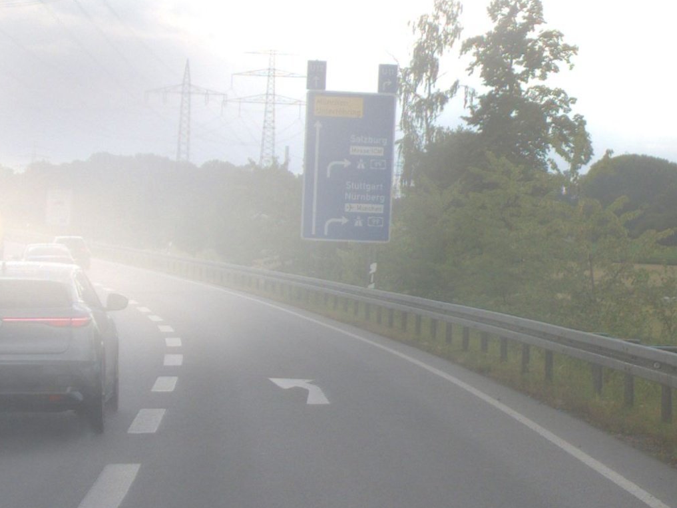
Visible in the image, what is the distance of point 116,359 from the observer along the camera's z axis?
60.6 feet

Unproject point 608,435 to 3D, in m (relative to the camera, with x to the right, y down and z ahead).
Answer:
(2.32, 1.55, 19.65)

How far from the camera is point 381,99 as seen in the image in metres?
70.7

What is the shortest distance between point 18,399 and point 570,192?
159 feet

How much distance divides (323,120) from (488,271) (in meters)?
8.98

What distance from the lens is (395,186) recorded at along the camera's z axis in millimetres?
70871

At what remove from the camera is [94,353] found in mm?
18494

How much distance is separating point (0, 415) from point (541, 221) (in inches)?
1888

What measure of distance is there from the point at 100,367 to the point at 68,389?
32cm

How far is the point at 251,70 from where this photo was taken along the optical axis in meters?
70.4

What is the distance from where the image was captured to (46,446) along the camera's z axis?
724 inches

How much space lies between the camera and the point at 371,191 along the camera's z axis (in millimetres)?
70786

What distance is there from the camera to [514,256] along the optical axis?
65.3 metres

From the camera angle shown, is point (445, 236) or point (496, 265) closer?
point (496, 265)

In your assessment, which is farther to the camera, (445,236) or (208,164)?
(445,236)

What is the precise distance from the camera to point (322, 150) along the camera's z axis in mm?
70395

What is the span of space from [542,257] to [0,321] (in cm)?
4711

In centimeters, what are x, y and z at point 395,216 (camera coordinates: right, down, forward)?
(176, -117, 7088)

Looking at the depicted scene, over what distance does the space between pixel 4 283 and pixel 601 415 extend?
269 inches

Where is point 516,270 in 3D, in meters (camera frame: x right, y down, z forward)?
(5.02, 0.48, 64.59)
